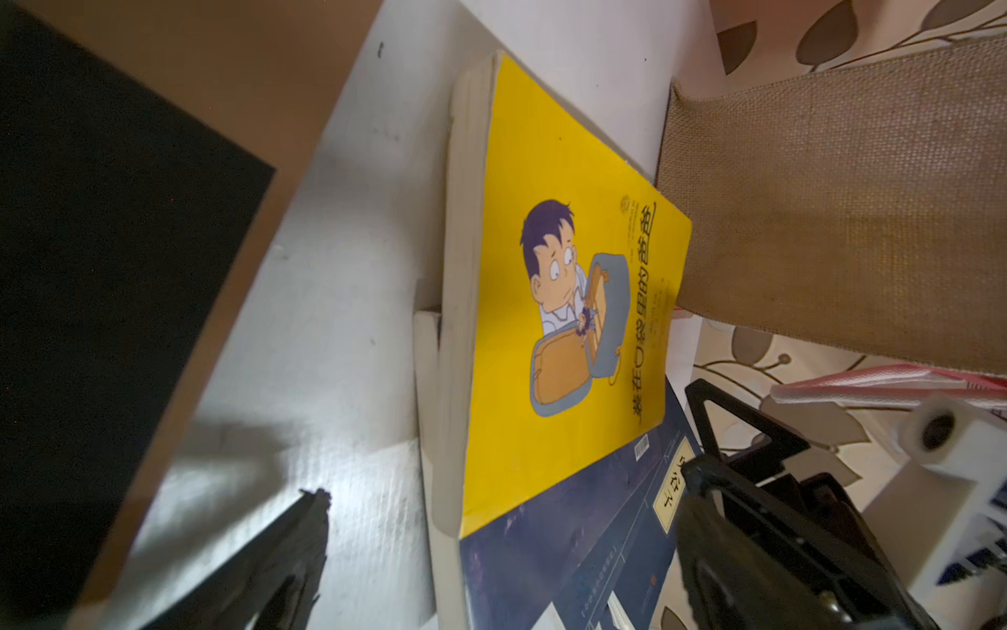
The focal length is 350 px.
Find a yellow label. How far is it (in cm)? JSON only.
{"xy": [666, 504], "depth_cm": 32.7}
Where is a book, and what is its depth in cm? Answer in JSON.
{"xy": [568, 241], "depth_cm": 15.0}
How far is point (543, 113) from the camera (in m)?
0.128
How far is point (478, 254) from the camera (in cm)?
11.1
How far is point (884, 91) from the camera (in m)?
0.220
